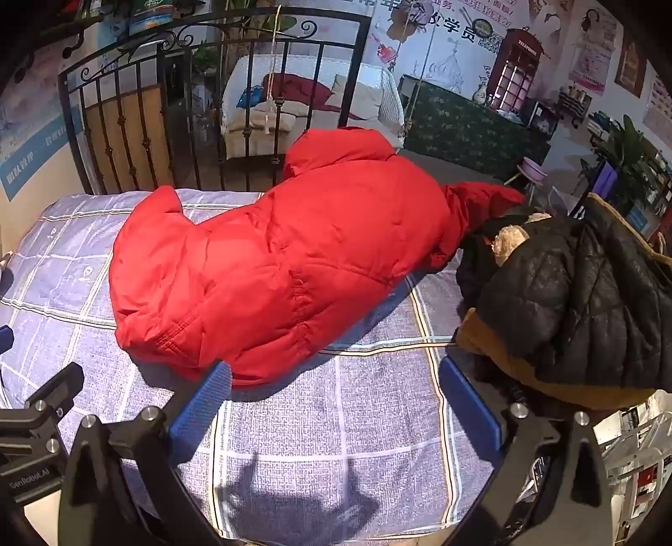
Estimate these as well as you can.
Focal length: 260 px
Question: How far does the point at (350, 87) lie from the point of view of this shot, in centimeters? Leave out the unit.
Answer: 71.0

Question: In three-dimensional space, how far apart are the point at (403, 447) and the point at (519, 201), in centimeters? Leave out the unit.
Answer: 54.5

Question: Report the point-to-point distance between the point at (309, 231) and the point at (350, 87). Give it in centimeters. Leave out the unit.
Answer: 75.5

